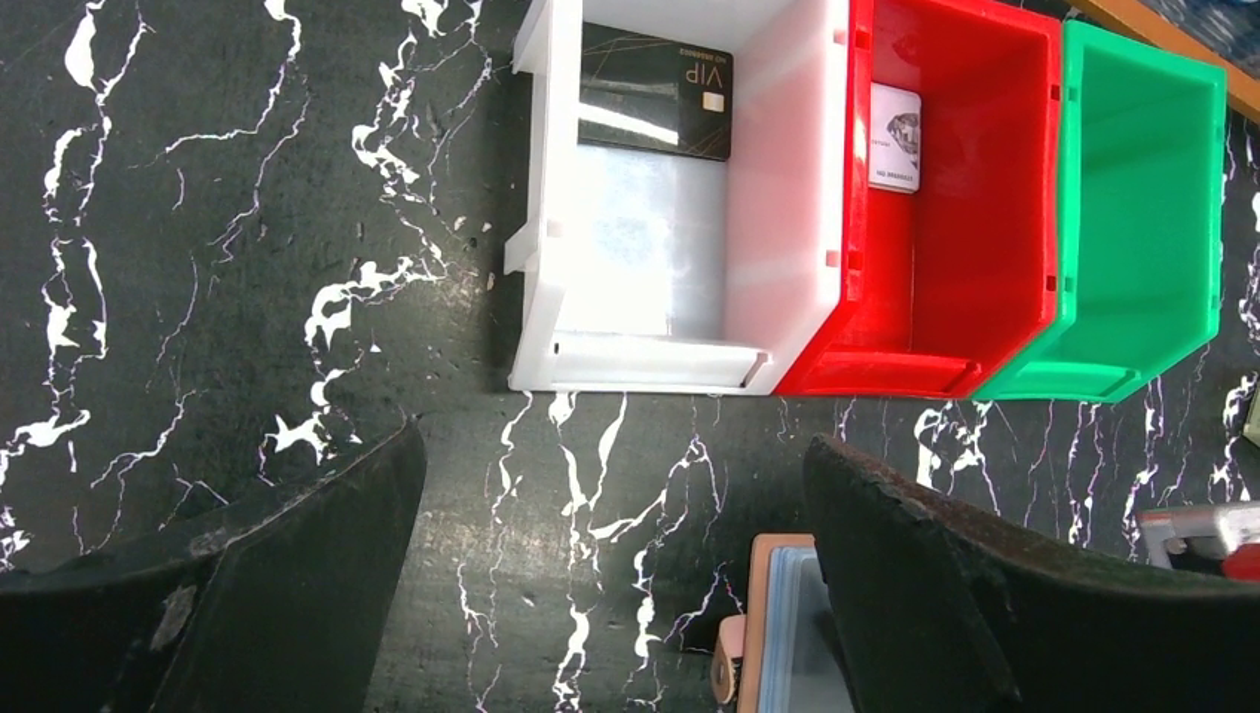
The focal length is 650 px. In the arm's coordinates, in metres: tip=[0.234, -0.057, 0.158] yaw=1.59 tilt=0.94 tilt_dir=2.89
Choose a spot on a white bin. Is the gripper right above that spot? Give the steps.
White bin: at (675, 248)
Going straight down, the gripper lands at: (498, 404)
Error right in the image ≈ 0.084 m
Error up in the image ≈ 0.075 m
Image right, in the arm's axes = (cos(yaw), sin(yaw)) = (cos(1.59), sin(1.59)) = (-0.019, 1.000)
Image up, in the arm's axes = (-sin(yaw), cos(yaw)) = (-1.000, -0.019)
Move = error right × image right + error up × image up = 0.084 × (-0.019, 1.000) + 0.075 × (-1.000, -0.019) = (-0.077, 0.083) m
New position = tip + move = (0.234, -0.057) + (-0.077, 0.083) = (0.157, 0.026) m
Distance to move = √((-0.077)² + 0.083²) = 0.113 m
Lined up (within 0.02 m)? 0.113 ≥ 0.02, so no
